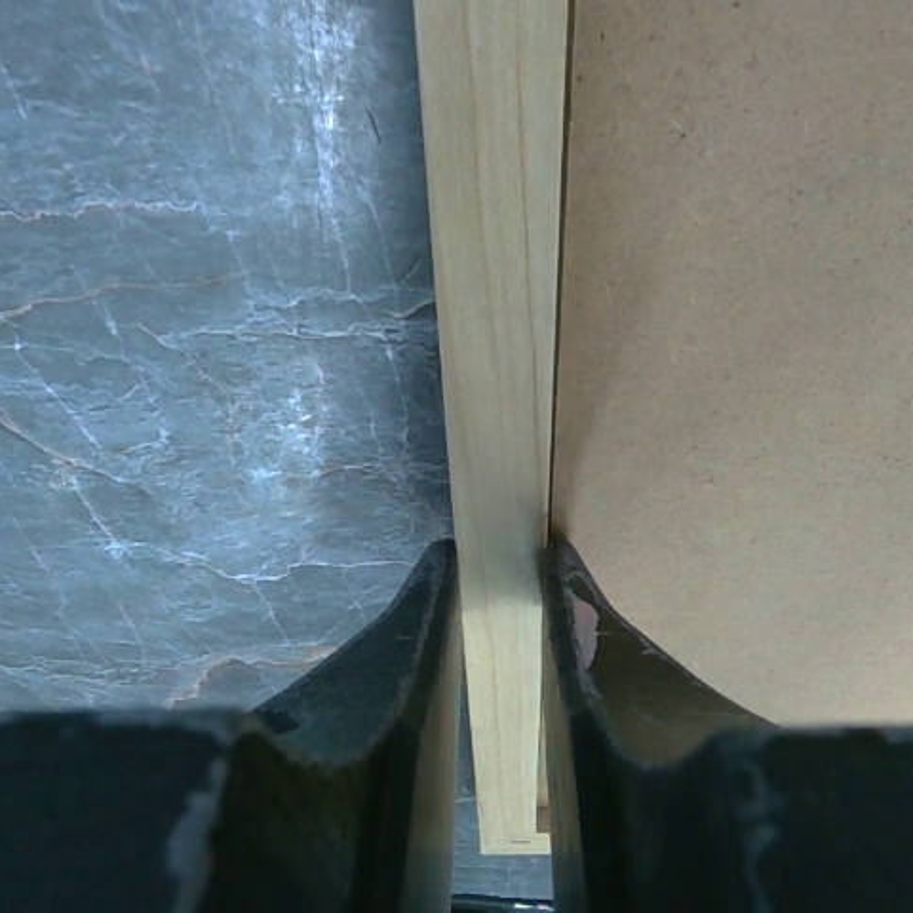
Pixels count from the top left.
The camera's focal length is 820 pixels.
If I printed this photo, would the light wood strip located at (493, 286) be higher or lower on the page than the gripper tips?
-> higher
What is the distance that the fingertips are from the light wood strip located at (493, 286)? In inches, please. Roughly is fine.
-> 2 inches
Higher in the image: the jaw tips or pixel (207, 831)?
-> the jaw tips
